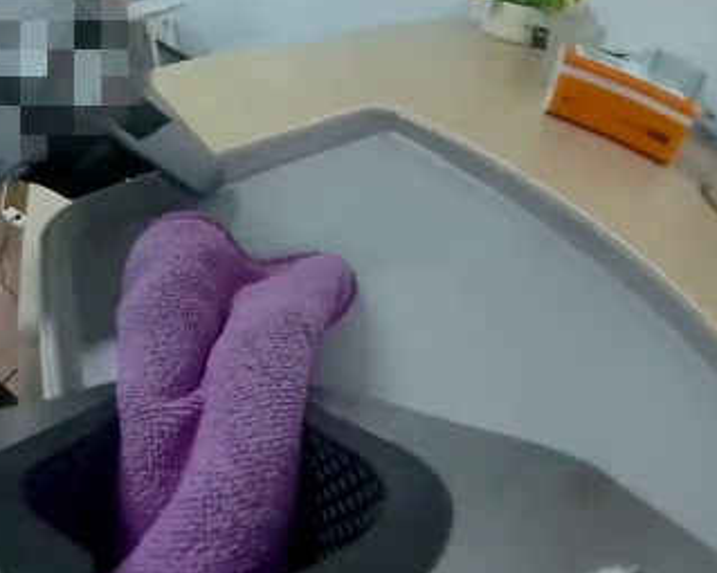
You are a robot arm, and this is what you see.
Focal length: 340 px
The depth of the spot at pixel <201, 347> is 8.3 cm.
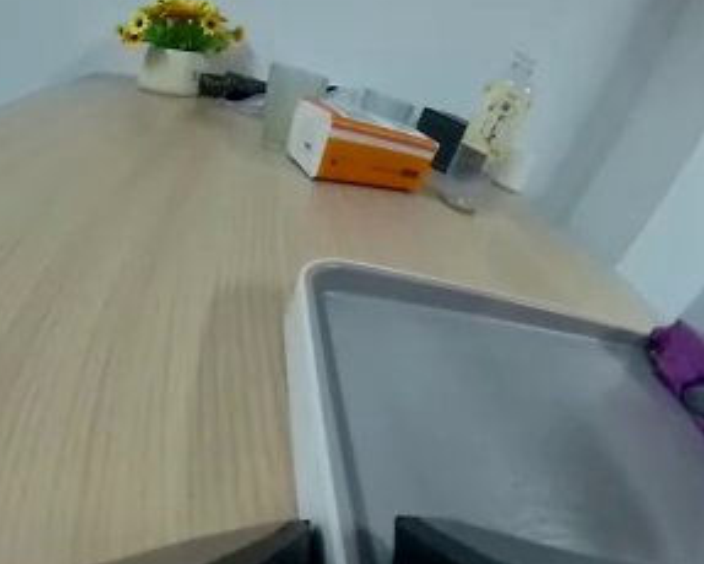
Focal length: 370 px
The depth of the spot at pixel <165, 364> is 14.7 cm.
